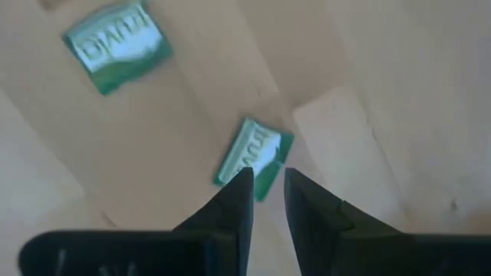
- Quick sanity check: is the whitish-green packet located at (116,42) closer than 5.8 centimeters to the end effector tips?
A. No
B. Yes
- A.
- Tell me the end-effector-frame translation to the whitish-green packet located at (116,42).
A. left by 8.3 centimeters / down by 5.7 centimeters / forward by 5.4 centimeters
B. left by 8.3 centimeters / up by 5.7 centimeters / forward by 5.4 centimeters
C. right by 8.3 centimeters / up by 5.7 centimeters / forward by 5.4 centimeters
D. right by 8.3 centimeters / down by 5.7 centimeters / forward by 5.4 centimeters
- B.
